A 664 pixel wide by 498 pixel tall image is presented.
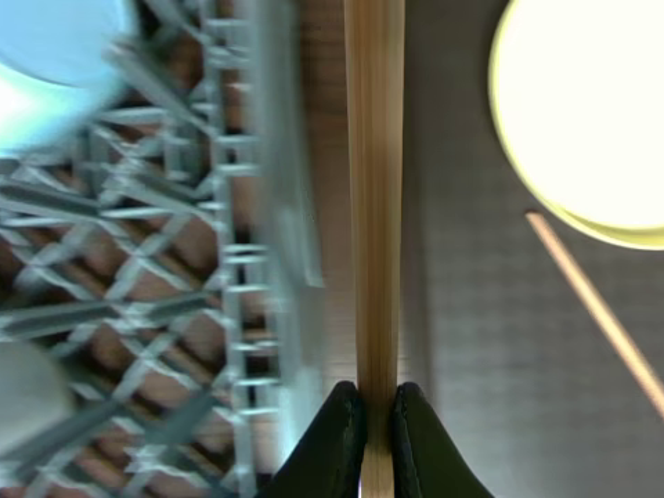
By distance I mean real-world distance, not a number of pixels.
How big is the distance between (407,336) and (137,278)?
15.4cm

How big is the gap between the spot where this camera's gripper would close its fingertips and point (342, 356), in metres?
0.165

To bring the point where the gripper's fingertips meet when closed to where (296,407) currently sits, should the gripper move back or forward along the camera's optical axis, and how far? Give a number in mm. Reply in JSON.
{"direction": "forward", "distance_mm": 155}

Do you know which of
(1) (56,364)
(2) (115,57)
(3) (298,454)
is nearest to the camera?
(3) (298,454)

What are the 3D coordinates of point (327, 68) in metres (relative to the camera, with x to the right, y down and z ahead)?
(-0.002, -0.107, 0.267)

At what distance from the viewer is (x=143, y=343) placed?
259 mm

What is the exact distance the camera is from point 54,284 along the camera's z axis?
0.845ft

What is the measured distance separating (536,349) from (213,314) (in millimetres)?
185

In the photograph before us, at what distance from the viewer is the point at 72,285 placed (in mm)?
257

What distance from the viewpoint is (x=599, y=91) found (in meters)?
0.255

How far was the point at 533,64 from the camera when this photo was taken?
25.9 cm

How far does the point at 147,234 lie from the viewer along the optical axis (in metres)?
0.257

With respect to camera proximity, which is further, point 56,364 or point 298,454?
point 56,364

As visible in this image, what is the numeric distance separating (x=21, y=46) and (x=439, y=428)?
0.636ft

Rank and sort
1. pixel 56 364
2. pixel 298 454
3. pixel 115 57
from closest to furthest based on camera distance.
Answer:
pixel 298 454
pixel 115 57
pixel 56 364

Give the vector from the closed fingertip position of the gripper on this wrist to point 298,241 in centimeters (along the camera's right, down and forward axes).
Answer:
(-2.6, -3.8, 16.5)

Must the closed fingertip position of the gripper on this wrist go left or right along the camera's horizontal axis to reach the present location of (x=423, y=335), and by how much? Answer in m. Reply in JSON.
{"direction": "right", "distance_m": 0.046}

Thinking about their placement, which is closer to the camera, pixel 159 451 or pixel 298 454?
pixel 298 454

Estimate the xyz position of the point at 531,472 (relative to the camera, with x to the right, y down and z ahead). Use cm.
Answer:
(11.7, 13.1, 25.2)

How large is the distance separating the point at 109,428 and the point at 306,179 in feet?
0.579

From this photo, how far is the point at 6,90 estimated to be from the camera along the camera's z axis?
17.1cm

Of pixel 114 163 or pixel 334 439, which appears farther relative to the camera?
pixel 114 163

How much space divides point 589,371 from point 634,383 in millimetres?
28

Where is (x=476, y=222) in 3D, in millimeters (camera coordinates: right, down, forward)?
(85, -16, 258)

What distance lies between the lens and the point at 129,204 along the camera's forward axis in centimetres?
25.6

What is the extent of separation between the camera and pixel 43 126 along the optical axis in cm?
19.4

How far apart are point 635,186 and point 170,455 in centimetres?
31.2
